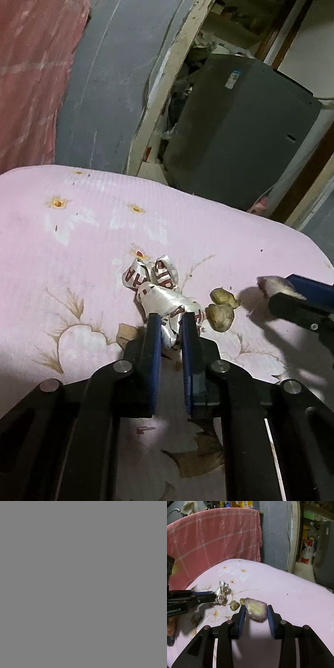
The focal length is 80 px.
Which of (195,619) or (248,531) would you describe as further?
(248,531)

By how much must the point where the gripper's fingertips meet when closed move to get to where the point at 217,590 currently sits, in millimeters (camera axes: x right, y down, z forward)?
(-80, -27, 32)

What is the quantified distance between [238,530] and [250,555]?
0.618 feet

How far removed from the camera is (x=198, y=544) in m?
0.218

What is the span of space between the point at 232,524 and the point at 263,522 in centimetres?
31.0

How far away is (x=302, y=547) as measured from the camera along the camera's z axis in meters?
1.074

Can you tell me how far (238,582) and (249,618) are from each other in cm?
10.0

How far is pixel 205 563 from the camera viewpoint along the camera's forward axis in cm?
28.5

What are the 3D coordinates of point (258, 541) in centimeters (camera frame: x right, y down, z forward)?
(4.9, -29.3, 48.0)

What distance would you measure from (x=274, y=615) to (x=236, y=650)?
0.258 ft

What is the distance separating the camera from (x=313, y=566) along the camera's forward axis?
0.967 meters

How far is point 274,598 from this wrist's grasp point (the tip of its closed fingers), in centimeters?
4.8

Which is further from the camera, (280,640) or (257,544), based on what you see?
(257,544)

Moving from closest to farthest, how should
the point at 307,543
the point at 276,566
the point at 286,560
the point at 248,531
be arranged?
the point at 248,531 < the point at 286,560 < the point at 276,566 < the point at 307,543

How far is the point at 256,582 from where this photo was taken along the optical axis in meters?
0.197

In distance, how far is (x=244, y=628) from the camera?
0.381ft

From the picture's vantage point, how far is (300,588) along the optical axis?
16.4 centimetres

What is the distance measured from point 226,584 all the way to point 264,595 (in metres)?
0.087

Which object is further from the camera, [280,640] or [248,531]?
[248,531]

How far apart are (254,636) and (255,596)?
0.083 metres

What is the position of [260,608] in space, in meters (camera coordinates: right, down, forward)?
(0.014, 0.036, 0.114)

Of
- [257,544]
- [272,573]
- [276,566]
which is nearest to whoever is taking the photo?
[272,573]

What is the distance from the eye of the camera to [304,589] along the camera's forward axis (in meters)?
0.159

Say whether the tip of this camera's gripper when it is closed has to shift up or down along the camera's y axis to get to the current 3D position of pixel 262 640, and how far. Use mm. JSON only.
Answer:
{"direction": "down", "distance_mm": 45}

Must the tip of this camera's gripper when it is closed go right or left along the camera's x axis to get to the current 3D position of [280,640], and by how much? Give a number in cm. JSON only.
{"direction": "right", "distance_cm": 3.6}

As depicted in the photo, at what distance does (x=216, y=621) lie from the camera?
0.407 feet

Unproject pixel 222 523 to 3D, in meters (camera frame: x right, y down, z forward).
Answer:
(-0.122, -0.255, 0.244)
